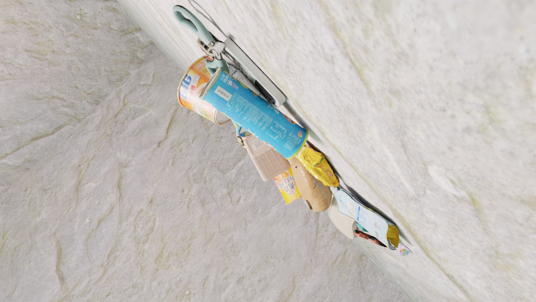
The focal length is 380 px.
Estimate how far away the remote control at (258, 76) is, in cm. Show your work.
Opposite edges: (224, 41), (282, 103)
Actual size parallel to the image plane ≈ 15.5 cm
Size in pixels = sqrt((282 - 224)^2 + (103 - 41)^2) = 85 px
Depth = focal length * actual size / size in pixels = 380 * 15.5 / 85 = 69.3 cm
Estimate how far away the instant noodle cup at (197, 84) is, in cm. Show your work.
Opposite edges: (198, 58), (221, 124)
Actual size parallel to the image plane ≈ 17.1 cm
Size in pixels = sqrt((221 - 198)^2 + (124 - 58)^2) = 70 px
Depth = focal length * actual size / size in pixels = 380 * 17.1 / 70 = 92.8 cm
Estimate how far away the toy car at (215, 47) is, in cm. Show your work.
Opposite edges: (201, 34), (224, 66)
Actual size parallel to the image plane ≈ 7.9 cm
Size in pixels = sqrt((224 - 201)^2 + (66 - 34)^2) = 39 px
Depth = focal length * actual size / size in pixels = 380 * 7.9 / 39 = 77.0 cm
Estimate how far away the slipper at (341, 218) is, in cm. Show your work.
Opposite edges: (330, 206), (356, 236)
Actual size parallel to the image plane ≈ 11.4 cm
Size in pixels = sqrt((356 - 330)^2 + (236 - 206)^2) = 40 px
Depth = focal length * actual size / size in pixels = 380 * 11.4 / 40 = 108.3 cm
